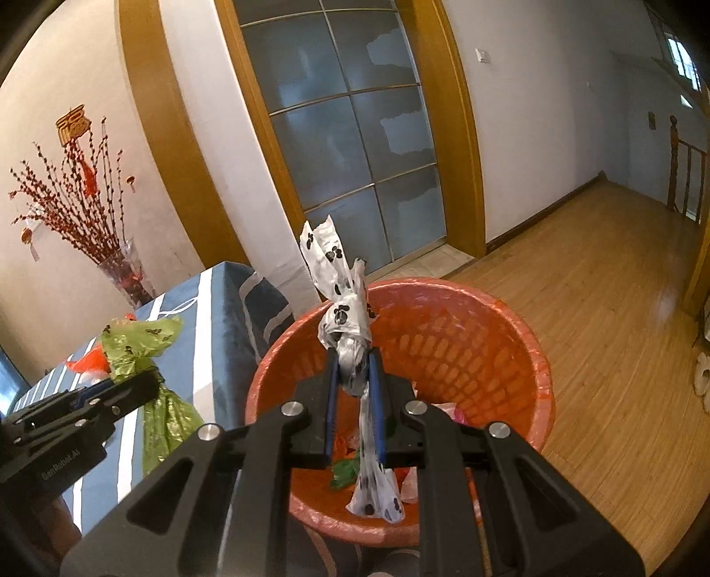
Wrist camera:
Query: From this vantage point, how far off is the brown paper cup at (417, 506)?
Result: can't see any brown paper cup
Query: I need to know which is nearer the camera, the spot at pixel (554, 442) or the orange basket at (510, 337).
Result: the orange basket at (510, 337)
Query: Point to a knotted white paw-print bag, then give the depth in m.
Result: (344, 318), 0.123 m
